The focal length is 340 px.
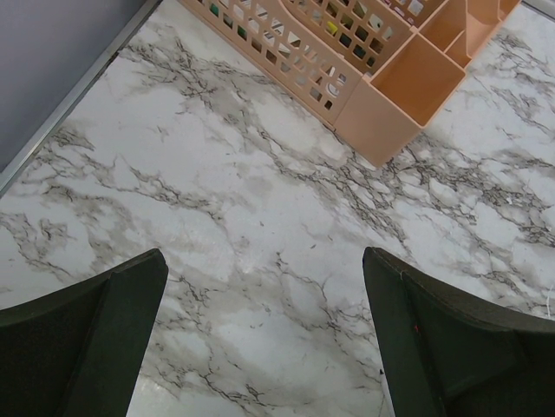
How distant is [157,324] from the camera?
0.966 ft

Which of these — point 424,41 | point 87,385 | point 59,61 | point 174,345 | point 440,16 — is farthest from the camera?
point 440,16

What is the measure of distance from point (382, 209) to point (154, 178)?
0.233 metres

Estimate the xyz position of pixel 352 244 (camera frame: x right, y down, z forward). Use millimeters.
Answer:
(72, 32, 343)

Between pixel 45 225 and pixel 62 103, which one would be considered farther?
pixel 62 103

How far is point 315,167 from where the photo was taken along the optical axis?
0.359m

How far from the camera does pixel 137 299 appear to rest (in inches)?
4.64

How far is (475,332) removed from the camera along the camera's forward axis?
66 millimetres

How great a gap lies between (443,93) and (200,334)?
12.70 inches

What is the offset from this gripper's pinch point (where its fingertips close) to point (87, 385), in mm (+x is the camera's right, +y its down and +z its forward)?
(-43, 26, -62)

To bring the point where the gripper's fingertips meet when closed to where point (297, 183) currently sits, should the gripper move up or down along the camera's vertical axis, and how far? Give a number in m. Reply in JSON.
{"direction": "up", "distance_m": 0.049}

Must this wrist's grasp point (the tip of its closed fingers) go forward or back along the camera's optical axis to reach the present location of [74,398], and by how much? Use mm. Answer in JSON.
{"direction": "back", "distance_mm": 67}

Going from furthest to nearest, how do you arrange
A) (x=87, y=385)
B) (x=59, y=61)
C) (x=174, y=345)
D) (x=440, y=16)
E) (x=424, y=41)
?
(x=440, y=16)
(x=59, y=61)
(x=424, y=41)
(x=174, y=345)
(x=87, y=385)

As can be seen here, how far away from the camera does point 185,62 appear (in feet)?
1.205

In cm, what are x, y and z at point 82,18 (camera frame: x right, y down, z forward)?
(-19.7, -19.3, 33.4)

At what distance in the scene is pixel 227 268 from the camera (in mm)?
317

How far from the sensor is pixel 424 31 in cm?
35.5

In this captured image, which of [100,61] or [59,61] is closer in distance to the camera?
[59,61]

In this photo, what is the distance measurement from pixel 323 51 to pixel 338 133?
0.308 ft

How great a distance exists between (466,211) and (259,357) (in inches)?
10.58

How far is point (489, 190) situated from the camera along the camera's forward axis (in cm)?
38.6

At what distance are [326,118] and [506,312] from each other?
0.313m

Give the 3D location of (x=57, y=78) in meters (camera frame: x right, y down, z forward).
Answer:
(-0.227, -0.137, 0.342)

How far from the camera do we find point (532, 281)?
1.194ft

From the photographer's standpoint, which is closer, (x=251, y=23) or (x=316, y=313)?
(x=316, y=313)

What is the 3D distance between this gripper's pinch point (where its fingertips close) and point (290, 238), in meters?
0.186
